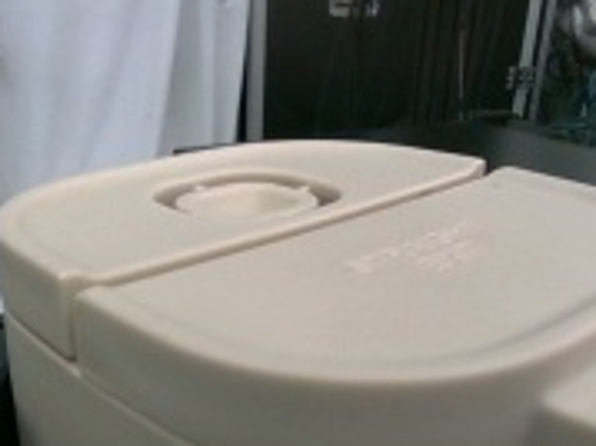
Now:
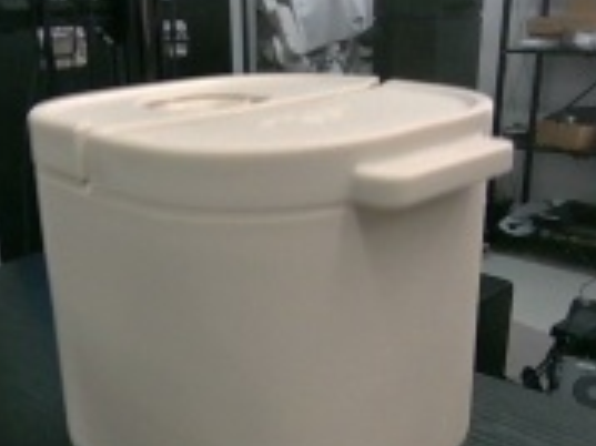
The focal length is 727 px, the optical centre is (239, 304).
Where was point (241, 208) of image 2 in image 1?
moved
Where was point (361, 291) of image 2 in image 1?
moved
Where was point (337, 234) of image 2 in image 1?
moved
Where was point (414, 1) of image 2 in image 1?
out of view
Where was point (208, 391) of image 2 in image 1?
moved
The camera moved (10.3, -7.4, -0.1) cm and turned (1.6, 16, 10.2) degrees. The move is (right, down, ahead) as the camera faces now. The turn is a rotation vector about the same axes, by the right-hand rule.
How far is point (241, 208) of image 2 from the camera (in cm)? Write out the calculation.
In image 1: it moved, so can't triangulate
Estimated depth ≈ 8.0 cm
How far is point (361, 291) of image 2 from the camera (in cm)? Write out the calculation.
In image 1: it moved, so can't triangulate
Estimated depth ≈ 8.7 cm
